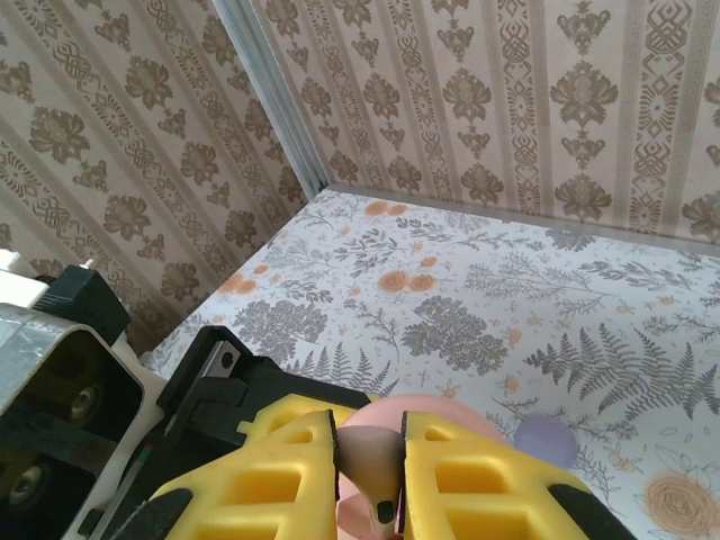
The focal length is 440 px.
Is the spot at pixel (21, 231) more in the foreground than the spot at pixel (28, 276)? -> nope
I'd like the distance from the camera to the spot at pixel (660, 190). -> 48.8 centimetres
What's the z-distance of the spot at pixel (412, 379) from the camera? -> 47.1 centimetres
How far off is the spot at pixel (171, 116) from whoever took this picture? -> 65.8 centimetres
What depth does the camera see the spot at pixel (581, 322) at? -> 45.4 centimetres
Judging from the image, how far is the spot at pixel (28, 276) from the spot at pixel (70, 206)? -> 57.2 centimetres
How far off is the spot at pixel (70, 206) from whoever took this picture? -> 58.8 centimetres
